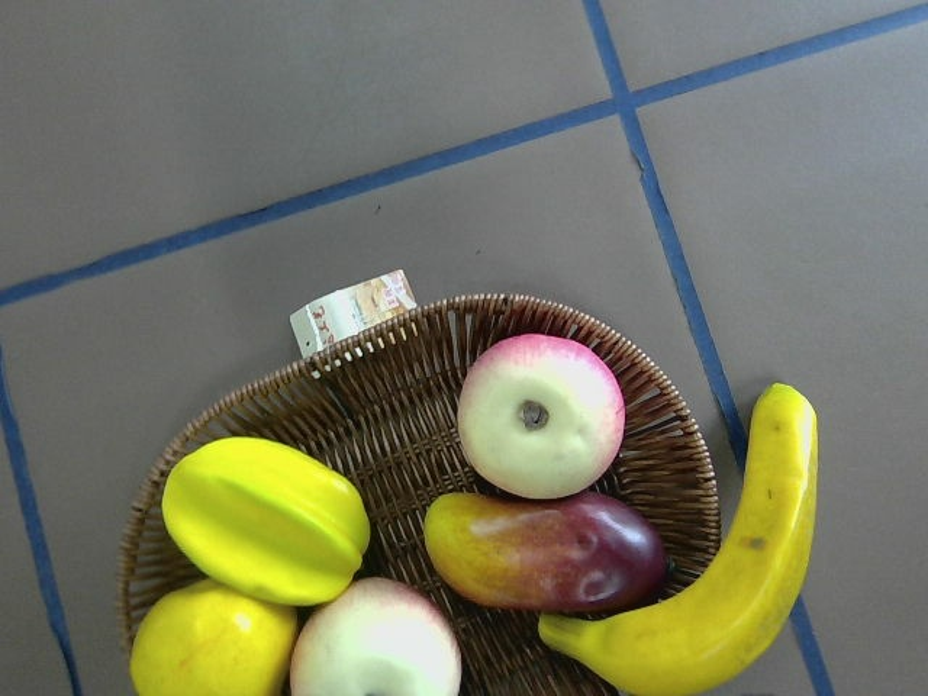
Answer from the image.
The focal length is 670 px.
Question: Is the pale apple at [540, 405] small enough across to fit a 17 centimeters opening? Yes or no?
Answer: Yes

